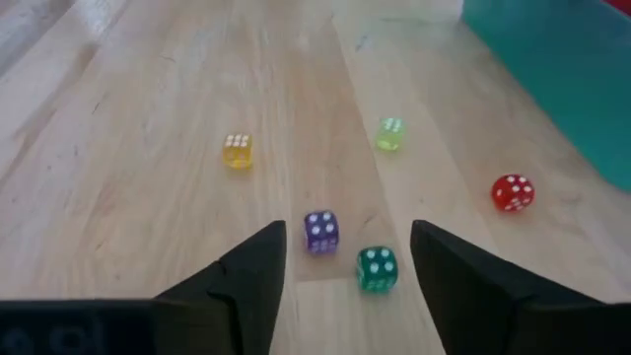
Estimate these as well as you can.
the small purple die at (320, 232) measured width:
1.4 cm
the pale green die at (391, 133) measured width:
1.5 cm
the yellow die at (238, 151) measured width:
1.5 cm
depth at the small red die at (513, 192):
15.9 cm
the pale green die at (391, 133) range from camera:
18.6 cm
